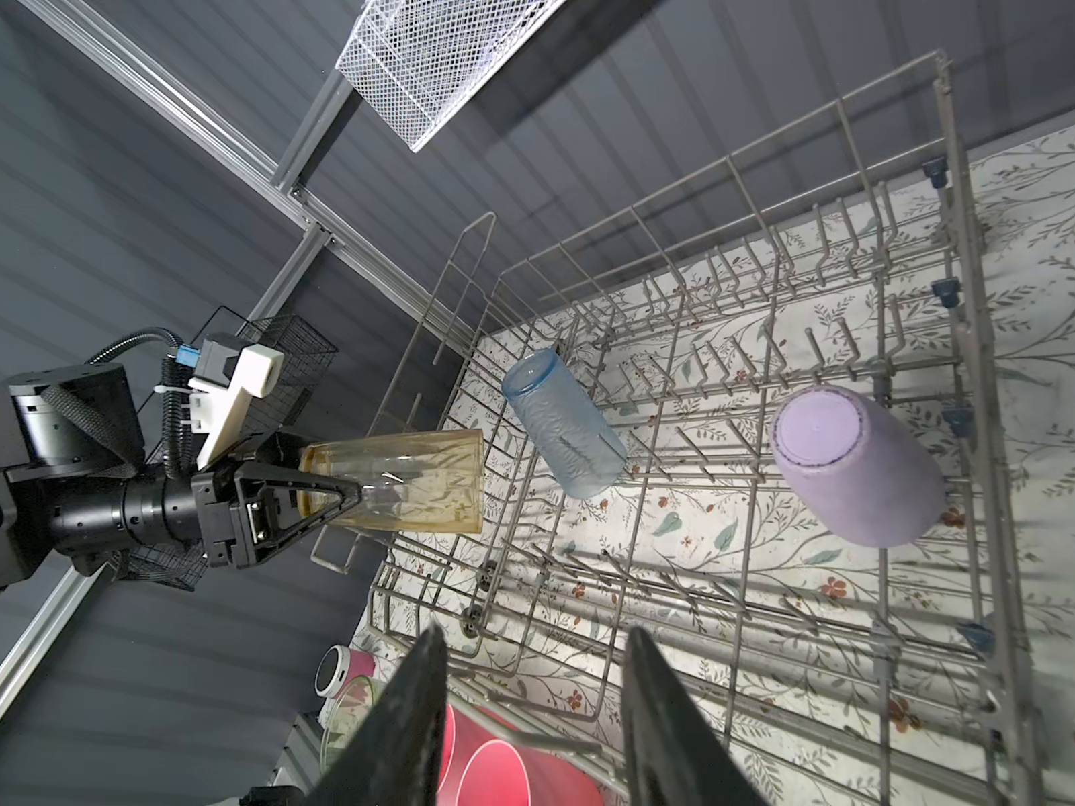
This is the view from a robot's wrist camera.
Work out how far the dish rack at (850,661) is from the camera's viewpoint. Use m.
about 0.311 metres

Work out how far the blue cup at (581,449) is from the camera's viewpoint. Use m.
about 0.457 metres

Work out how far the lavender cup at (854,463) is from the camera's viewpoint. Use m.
about 0.236 metres

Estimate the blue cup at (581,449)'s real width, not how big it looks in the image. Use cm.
about 7.0 centimetres

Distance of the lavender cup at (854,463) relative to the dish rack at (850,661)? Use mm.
about 166 millimetres

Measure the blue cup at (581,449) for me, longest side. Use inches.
about 6.0 inches

